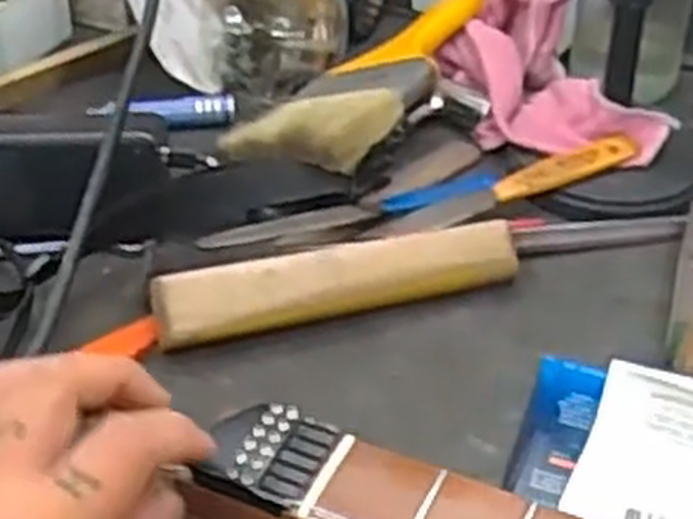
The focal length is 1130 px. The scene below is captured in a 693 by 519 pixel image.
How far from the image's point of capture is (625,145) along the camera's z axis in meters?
0.624

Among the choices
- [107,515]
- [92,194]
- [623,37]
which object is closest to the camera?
[107,515]

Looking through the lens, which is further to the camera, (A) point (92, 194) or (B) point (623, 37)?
(B) point (623, 37)

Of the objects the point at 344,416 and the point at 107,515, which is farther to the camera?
the point at 344,416

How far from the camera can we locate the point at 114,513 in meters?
0.355

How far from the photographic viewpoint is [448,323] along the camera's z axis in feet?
1.816

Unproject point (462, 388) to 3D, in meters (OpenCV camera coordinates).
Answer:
(0.053, 0.059, 0.516)

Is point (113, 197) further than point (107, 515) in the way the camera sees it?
Yes

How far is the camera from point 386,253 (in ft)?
1.771

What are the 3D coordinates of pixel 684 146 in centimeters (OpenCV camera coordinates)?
(19.1, -6.4, 64.4)

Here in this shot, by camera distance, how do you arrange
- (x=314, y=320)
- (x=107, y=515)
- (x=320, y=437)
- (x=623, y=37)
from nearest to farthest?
1. (x=107, y=515)
2. (x=320, y=437)
3. (x=314, y=320)
4. (x=623, y=37)

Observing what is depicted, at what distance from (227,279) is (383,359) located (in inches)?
3.30

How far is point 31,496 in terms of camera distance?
0.346 metres

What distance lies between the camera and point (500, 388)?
513 millimetres

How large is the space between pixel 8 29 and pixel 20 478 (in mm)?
440

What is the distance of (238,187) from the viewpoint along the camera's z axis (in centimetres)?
59.5

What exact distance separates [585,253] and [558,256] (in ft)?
0.049

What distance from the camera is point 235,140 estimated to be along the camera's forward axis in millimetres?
647

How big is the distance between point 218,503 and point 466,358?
16.7 centimetres

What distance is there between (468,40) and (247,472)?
0.381 meters

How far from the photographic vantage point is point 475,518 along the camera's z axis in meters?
0.397

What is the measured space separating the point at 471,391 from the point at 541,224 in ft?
0.405

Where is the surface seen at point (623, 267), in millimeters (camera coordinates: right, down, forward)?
(142, 4, 583)
